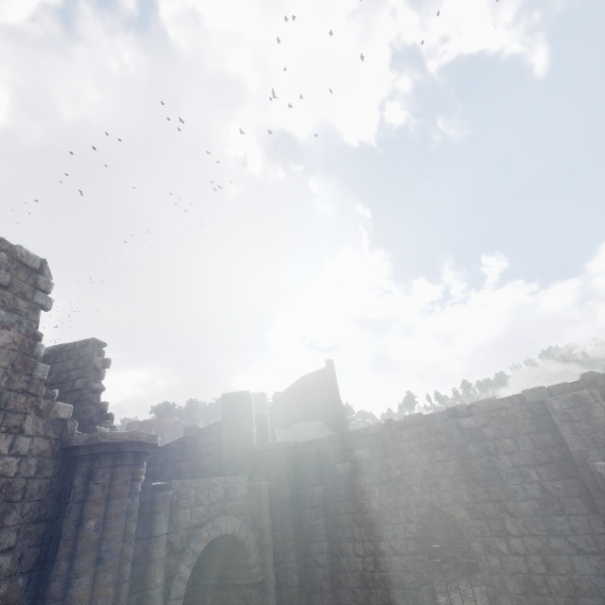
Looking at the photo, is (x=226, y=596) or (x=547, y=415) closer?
(x=547, y=415)

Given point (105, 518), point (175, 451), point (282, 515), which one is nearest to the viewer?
point (105, 518)

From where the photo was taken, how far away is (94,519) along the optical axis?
22.0 ft

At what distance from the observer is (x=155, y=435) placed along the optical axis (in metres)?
8.22

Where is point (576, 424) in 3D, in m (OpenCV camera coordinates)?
(7.75, 3.47, 8.56)

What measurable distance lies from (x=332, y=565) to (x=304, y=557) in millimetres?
1066

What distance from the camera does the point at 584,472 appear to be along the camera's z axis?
815 centimetres

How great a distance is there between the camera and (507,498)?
906cm

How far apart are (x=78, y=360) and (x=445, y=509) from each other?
1365 centimetres

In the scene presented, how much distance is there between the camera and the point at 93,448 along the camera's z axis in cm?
731

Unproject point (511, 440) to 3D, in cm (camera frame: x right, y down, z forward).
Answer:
(656, 434, 948)

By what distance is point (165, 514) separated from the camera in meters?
8.12

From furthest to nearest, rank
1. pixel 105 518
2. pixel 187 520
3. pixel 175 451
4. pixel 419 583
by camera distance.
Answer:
1. pixel 175 451
2. pixel 419 583
3. pixel 187 520
4. pixel 105 518

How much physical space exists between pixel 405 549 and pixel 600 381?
26.2 ft

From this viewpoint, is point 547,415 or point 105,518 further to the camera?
point 547,415

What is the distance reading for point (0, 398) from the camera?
20.7 feet

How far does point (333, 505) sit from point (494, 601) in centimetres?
539

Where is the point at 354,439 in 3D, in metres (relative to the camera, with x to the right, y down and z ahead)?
(2.14, 5.56, 12.32)

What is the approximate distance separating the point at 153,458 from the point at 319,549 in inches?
316

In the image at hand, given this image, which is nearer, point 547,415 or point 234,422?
point 547,415

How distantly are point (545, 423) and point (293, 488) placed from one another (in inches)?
366

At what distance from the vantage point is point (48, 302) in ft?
25.6

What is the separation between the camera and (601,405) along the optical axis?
27.6ft
